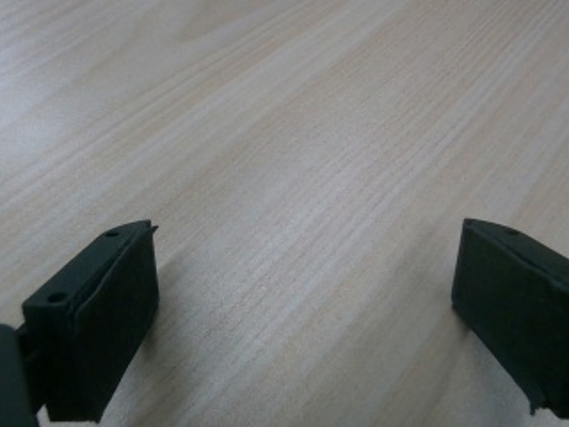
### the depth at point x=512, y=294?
approx. 7.3 cm

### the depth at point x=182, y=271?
approx. 10.7 cm

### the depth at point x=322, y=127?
approx. 13.4 cm

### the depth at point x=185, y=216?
approx. 11.6 cm

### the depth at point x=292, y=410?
approx. 9.2 cm

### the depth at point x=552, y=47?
approx. 15.9 cm

